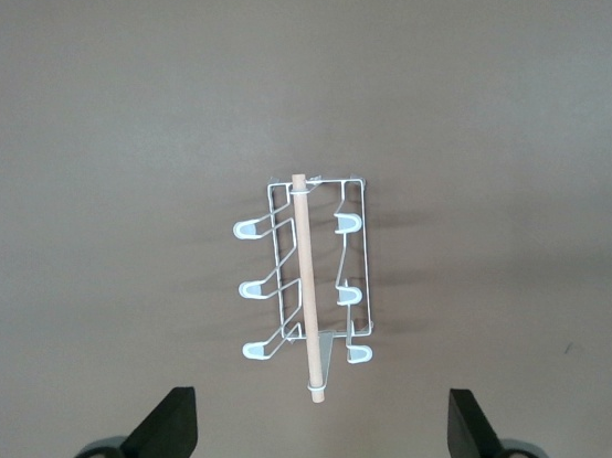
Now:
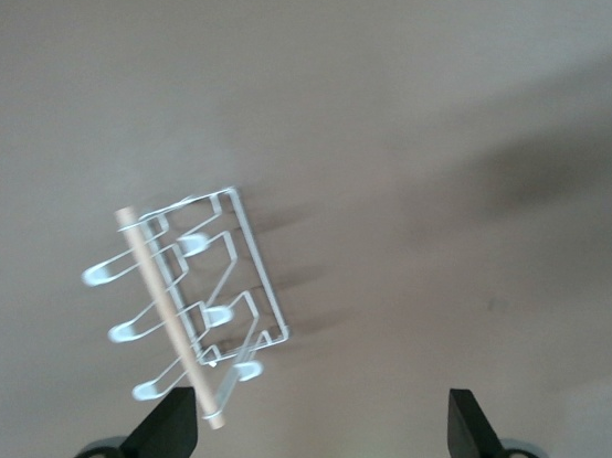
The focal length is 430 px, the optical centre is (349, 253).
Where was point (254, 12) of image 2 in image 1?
[429, 24]
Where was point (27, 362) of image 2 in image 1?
[115, 296]
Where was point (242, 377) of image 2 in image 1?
[351, 359]
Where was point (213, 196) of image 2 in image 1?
[343, 183]
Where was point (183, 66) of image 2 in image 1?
[349, 56]
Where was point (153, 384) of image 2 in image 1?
[263, 346]
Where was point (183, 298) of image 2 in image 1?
[282, 271]
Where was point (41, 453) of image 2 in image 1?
[101, 386]
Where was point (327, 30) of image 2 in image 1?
[491, 56]
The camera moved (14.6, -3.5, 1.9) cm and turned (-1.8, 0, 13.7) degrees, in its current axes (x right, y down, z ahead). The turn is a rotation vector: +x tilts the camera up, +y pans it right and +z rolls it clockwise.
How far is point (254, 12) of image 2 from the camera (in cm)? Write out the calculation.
In image 1: (429, 24)
Lens distortion: small
Without the rotation = (429, 24) rotated by (1.8, 0, -13.7) degrees = (371, -6)
Disparity in x = 371 - 254 = 117 px
Pixels from centre = 371 - 349 = 22 px
Depth = (focal length * move right - pixels from centre * move ahead) / disparity = (430 * 14.6 - 22 * 1.9) / 117 = (6278 - 41.8) / 117 = 6236.2 / 117 = 53.3 cm
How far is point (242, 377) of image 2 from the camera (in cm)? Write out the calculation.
In image 1: (351, 359)
Lens distortion: small
Without the rotation = (351, 359) rotated by (1.8, 0, -13.7) degrees = (374, 341)
Disparity in x = 374 - 242 = 132 px
Pixels from centre = 374 - 349 = 25 px
Depth = (focal length * move right - pixels from centre * move ahead) / disparity = (430 * 14.6 - 25 * 1.9) / 132 = (6278 - 47.5) / 132 = 6230.5 / 132 = 47.2 cm
